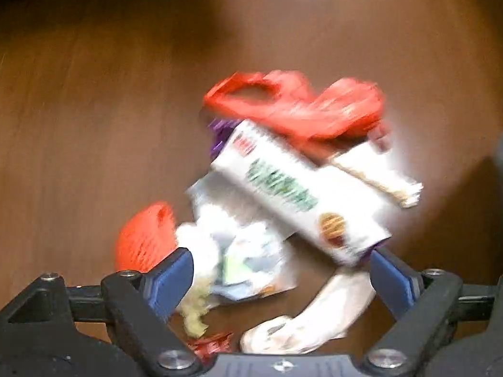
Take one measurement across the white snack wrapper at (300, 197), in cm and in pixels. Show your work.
Real size ≈ 5.2 cm
Opposite edges: (284, 220), (318, 175)
Size in pixels = √((318 − 284)² + (220 − 175)²) = 56 px
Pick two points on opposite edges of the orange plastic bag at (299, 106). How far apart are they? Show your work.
Real size ≈ 19.5 cm
Opposite edges: (205, 95), (381, 116)
Size in pixels = √((381 − 205)² + (116 − 95)²) = 177 px
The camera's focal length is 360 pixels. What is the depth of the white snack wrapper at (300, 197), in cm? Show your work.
Depth = focal length × real size ÷ size in pixels = 360 × 5.2 ÷ 56 = 33.4 cm
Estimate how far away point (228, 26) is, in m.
0.456
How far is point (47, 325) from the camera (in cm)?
6.0
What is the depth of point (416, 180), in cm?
40.9
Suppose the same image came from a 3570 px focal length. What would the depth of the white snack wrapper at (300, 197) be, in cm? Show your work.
Depth = focal length × real size ÷ size in pixels = 3570 × 5.2 ÷ 56 = 331.5 cm
